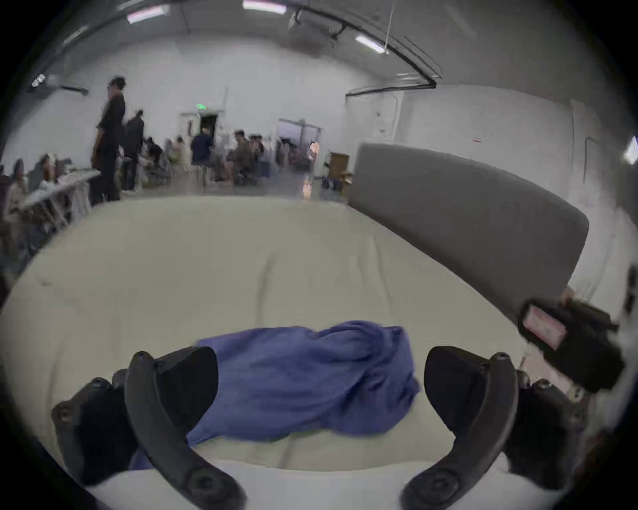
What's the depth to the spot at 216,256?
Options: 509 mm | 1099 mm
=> 509 mm
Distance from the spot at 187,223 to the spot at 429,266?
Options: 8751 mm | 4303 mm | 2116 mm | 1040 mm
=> 1040 mm
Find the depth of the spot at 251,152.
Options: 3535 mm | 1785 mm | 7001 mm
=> 3535 mm
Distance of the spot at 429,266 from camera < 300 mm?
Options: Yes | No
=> No
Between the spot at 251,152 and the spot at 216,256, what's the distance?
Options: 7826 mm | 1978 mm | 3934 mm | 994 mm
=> 3934 mm
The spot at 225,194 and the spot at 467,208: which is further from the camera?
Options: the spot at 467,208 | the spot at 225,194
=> the spot at 225,194
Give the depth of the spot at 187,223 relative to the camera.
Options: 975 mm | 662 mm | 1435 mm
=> 662 mm
